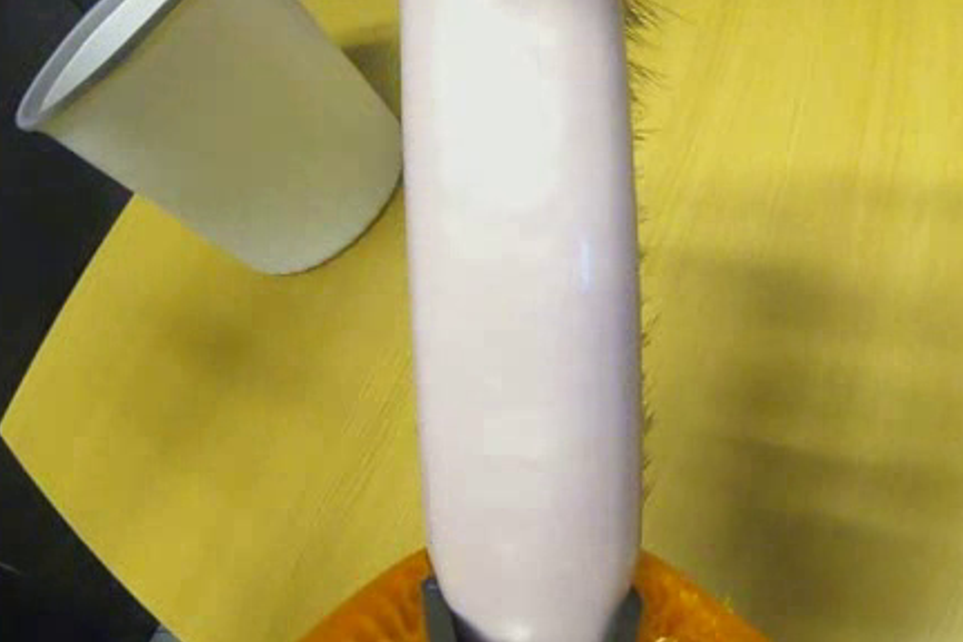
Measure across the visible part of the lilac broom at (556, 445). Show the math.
Actual span ≈ 3.4 cm
Opposite edges: (420, 451), (641, 442)
Span in pixels = √((641 - 420)² + (451 - 442)²) = 221 px
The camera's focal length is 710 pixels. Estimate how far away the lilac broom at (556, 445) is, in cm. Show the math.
Distance from the camera = focal length × actual span / span in pixels = 710 × 3.4 / 221 = 10.9 cm
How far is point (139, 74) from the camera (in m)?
0.384
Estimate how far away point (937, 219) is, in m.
0.332
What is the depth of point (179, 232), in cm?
70.1
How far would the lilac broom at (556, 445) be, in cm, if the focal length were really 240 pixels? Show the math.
Distance from the camera = focal length × actual span / span in pixels = 240 × 3.4 / 221 = 3.7 cm
